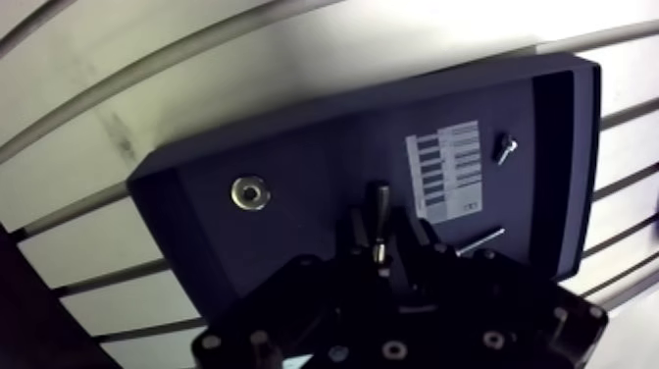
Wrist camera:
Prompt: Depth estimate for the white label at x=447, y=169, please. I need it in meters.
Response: roughly 0.171 m

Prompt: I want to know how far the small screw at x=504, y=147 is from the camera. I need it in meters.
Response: roughly 0.161 m

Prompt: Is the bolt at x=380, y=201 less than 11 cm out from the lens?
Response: no

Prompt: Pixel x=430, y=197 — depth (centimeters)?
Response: roughly 17.8 cm

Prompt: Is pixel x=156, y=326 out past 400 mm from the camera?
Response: no

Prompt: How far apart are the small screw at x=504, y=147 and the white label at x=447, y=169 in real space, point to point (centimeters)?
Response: roughly 3.0 cm

